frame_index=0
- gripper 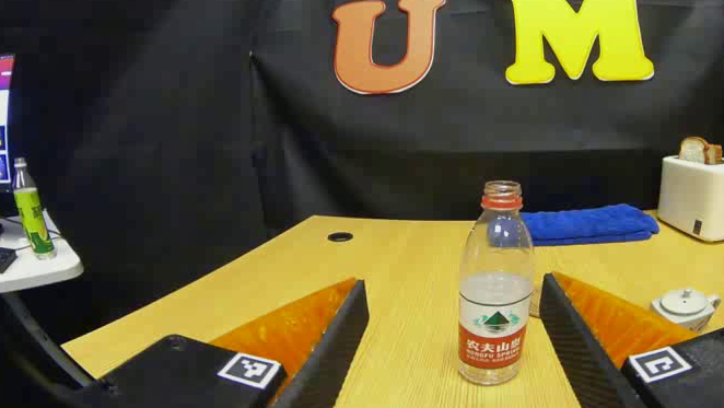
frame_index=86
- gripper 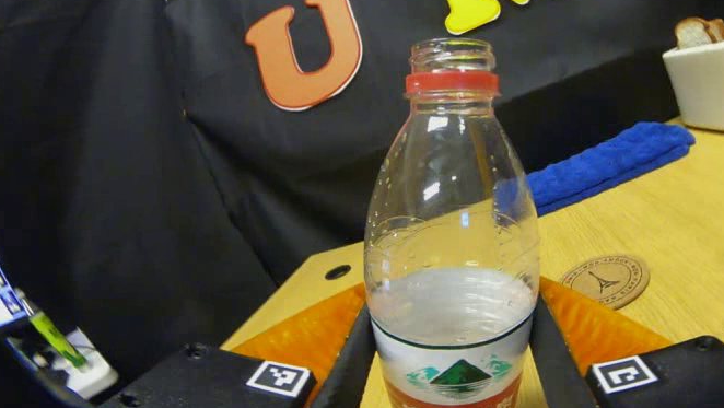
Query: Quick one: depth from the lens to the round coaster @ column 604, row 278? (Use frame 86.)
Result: Around 26 cm.
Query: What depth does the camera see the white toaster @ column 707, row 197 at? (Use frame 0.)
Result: Around 37 cm.
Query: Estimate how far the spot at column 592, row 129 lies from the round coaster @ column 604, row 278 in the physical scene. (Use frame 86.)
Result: Around 38 cm.
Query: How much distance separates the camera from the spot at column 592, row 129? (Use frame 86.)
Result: Around 49 cm.
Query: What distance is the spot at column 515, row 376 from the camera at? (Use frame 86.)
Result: Around 10 cm.
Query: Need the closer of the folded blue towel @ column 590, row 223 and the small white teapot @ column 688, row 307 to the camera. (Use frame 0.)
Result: The small white teapot.
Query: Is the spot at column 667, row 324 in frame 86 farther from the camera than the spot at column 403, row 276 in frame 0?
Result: No.
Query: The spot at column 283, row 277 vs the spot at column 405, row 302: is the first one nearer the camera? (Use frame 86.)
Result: No.
